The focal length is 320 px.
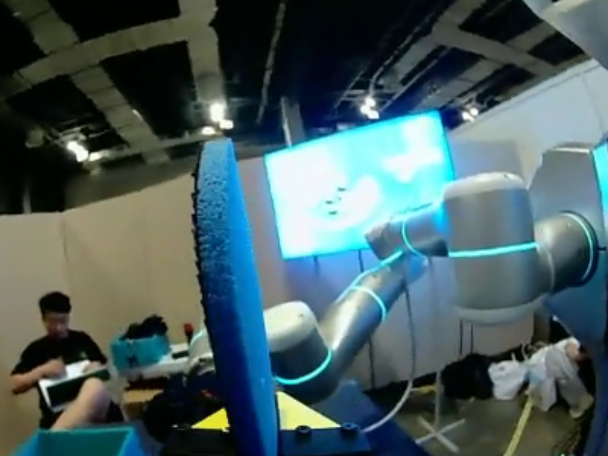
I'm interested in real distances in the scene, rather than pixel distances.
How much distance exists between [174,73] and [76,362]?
4.287m

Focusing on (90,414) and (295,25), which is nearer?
(90,414)

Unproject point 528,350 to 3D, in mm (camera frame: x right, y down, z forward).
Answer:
(1981, 959, 2142)

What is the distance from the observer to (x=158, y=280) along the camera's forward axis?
2173 millimetres

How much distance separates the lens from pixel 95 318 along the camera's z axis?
211.3cm

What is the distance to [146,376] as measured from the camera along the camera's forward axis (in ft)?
5.254

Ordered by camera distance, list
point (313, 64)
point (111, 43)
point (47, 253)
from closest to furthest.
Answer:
point (47, 253) → point (111, 43) → point (313, 64)

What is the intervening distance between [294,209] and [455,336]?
160.6 cm

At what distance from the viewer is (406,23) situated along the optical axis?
3904mm

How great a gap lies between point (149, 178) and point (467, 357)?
6.343 meters

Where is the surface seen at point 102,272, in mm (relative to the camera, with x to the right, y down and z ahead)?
(-1579, 315, 2159)

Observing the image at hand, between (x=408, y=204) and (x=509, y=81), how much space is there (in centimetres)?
608.1

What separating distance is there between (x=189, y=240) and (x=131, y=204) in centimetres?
57.5

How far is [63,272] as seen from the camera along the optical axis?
211.1 cm

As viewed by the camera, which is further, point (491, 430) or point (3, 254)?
point (3, 254)

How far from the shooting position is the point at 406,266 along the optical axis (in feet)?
2.096

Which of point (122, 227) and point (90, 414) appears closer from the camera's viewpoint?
point (90, 414)

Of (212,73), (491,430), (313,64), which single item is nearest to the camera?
(491,430)

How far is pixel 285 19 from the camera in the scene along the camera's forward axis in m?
3.655

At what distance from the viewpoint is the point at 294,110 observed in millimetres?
5495

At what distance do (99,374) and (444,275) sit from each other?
7.666 ft

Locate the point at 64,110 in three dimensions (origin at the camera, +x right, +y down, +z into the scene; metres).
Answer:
(-3.783, -2.099, 3.929)

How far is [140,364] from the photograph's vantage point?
155.2cm
